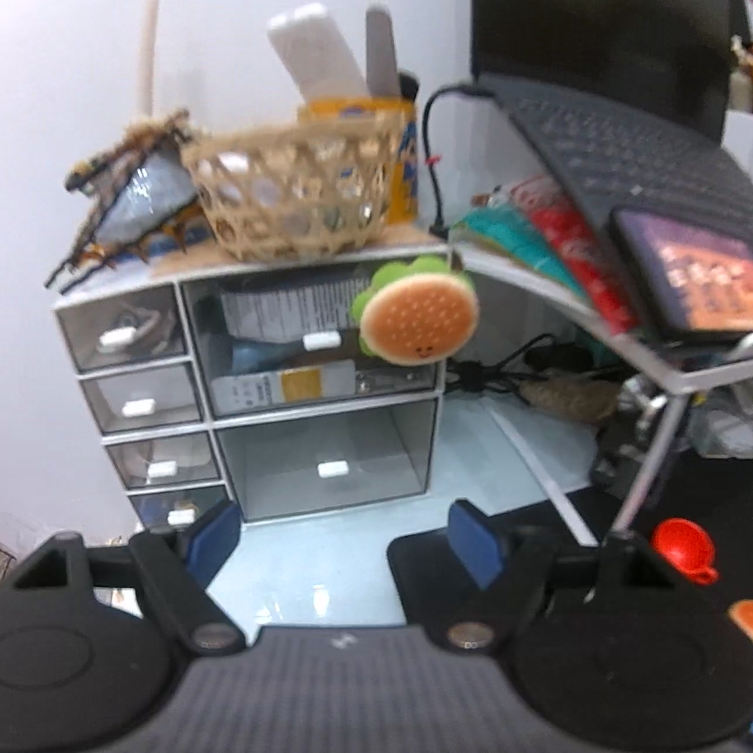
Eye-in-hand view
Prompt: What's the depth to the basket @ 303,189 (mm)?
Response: ~176 millimeters

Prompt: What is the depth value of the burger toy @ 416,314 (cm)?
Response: ~20.4 centimeters

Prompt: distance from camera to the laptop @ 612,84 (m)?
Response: ~0.245 meters

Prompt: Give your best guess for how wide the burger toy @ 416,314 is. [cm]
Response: ~6.2 centimeters

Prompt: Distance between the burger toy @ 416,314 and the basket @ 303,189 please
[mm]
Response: ~80 millimeters

